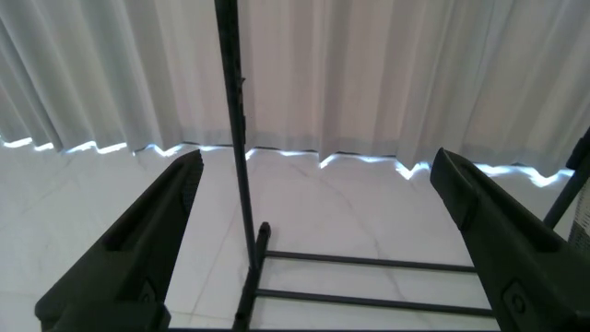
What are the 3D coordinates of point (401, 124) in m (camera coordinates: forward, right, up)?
(1.371, 0.492, 0.196)

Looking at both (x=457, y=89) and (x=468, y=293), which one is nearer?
(x=468, y=293)

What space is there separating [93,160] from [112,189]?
30.3 centimetres

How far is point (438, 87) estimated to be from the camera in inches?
48.17

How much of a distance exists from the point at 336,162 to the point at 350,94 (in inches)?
12.94

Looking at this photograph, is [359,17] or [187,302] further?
[359,17]

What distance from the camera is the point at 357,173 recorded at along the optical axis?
138.5 cm

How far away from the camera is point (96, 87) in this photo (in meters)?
1.386

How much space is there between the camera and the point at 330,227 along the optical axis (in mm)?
1109

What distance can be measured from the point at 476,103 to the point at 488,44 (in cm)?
24.4

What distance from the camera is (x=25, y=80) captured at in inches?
53.54

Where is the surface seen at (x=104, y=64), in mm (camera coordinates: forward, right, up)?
(1285, -825, 451)

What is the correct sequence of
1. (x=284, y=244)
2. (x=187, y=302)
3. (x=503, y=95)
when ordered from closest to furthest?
(x=187, y=302)
(x=284, y=244)
(x=503, y=95)

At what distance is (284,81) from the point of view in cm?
130.3

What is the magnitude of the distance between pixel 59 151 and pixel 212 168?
83.6 cm

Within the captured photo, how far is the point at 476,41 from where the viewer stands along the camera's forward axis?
111.5 cm

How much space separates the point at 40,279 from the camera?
922 mm

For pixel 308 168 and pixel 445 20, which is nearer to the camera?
pixel 445 20

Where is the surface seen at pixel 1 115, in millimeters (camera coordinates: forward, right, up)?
(1509, -1496, 266)

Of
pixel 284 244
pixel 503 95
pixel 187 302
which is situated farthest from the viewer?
pixel 503 95

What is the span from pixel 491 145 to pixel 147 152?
1.654m

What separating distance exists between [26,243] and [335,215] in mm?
1113

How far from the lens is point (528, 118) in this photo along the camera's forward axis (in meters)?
1.258
